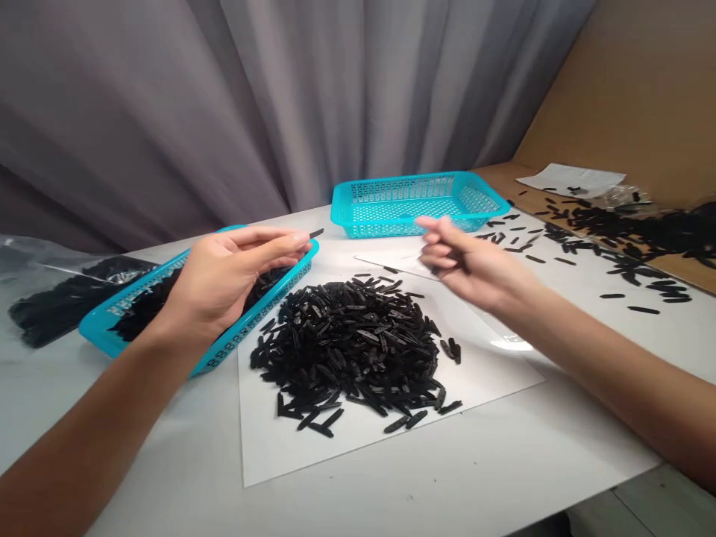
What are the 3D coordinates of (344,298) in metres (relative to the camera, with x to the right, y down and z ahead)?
(-0.019, 0.053, 0.311)

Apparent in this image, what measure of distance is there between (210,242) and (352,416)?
0.805ft

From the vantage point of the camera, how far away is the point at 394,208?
49.9 cm

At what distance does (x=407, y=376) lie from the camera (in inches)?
9.28

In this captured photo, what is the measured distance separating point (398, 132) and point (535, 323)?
473mm

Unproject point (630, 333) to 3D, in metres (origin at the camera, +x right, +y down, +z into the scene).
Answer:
(0.283, 0.090, 0.275)

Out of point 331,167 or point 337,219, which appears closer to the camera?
point 337,219

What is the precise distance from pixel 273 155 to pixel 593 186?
1.953 feet

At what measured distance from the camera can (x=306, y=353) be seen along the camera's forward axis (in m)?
0.254

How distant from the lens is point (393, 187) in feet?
1.666

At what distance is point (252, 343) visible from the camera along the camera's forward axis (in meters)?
0.287

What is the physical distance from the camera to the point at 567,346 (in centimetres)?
19.6

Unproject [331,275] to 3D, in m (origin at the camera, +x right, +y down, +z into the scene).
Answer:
(-0.043, 0.015, 0.367)

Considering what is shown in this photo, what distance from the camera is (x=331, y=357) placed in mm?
237

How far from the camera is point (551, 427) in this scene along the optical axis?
219mm

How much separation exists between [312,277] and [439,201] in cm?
35.0

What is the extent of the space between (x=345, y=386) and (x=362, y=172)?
1.680 ft

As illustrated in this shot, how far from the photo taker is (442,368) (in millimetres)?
256

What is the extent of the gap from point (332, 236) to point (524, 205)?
37.1cm
